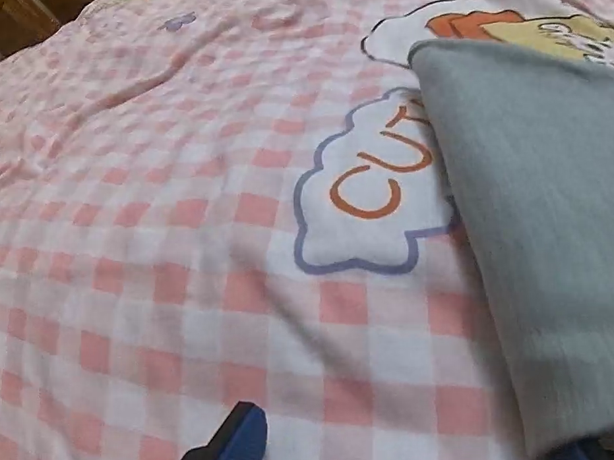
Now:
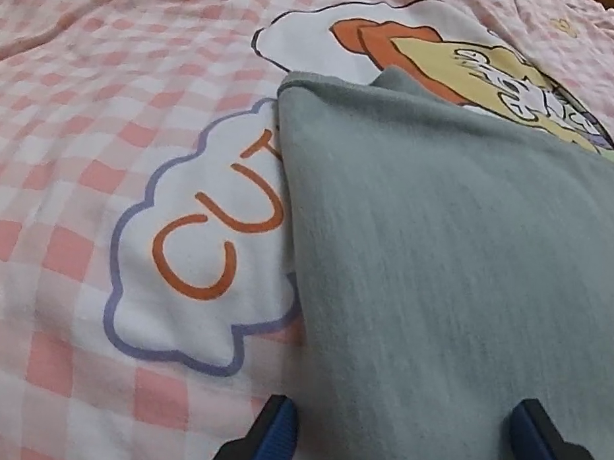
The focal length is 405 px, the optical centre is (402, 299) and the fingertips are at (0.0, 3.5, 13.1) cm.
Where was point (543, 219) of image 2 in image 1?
out of view
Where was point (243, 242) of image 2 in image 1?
[404, 178]
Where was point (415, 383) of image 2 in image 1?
[562, 251]
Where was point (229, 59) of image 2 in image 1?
[348, 65]
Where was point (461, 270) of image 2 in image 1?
[587, 172]
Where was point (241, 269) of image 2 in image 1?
[405, 194]
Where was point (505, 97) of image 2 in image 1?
[591, 57]
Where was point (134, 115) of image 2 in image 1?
[281, 114]
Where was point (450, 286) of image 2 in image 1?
[579, 183]
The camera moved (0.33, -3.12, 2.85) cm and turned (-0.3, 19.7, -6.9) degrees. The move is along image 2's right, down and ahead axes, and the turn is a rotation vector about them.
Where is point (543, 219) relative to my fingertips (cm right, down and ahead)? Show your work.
In image 1: out of view, so can't triangulate
Estimated depth ~ 15.0 cm
Right of the camera ~ 5.5 cm
Down from the camera ~ -3.2 cm
From the fingertips = (right, down, depth) - fingertips = (5.5, -3.2, 15.0) - (0.0, 3.5, 13.1) = (5.5, -6.7, 1.9) cm
Between the fingers? no
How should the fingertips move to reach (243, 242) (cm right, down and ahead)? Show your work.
In image 1: (404, 178)
Lens distortion: small
Corrected for the turn = (404, 178) rotated by (0.3, -19.7, 6.9) degrees = (276, 162)
Parallax in y = 162 - 242 = -80 px
Pixels from centre = 162 - 299 = -137 px
Depth = (focal length * move down - pixels from centre * move ahead) / parallax = (405 * (-3.12) - (-137) * 2.85) / (-80) = (-1263.6 - (-390.45)) / (-80) = -873.15 / (-80) = 10.9 cm
Right of the camera ~ -4.5 cm
Down from the camera ~ -1.6 cm
From the fingertips = (right, down, depth) - fingertips = (-4.5, -1.6, 10.9) - (0.0, 3.5, 13.1) = (-4.5, -5.1, -2.2) cm
Between the fingers? no
